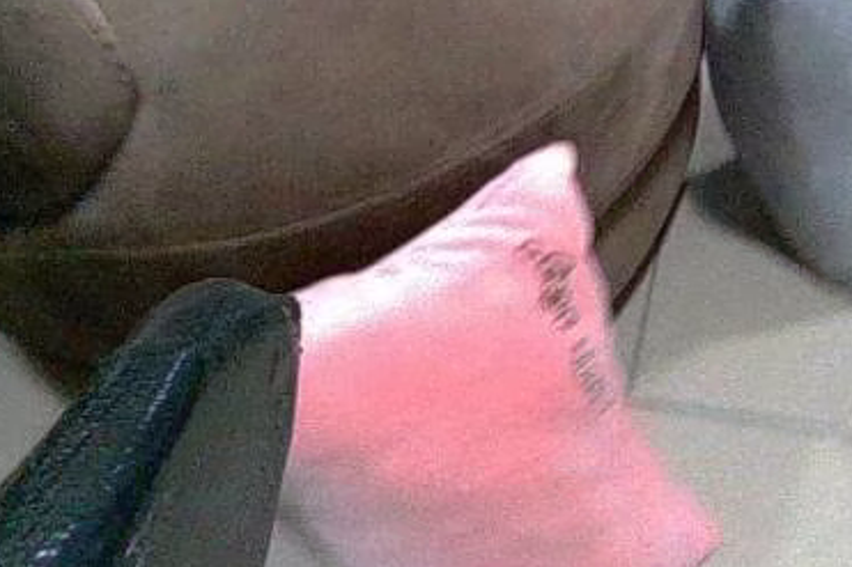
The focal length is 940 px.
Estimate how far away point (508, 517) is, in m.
0.561
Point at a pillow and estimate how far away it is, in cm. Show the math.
Pixel: (476, 474)
Edge pixels: (318, 538), (621, 375)
Apparent span = sqrt((621 - 318)^2 + (538 - 375)^2) = 344 px
True span: about 21.0 cm
Distance from the camera = focal length * true span / apparent span = 940 * 21.0 / 344 = 57.4 cm
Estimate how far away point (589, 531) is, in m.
0.600
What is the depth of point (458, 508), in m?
0.547
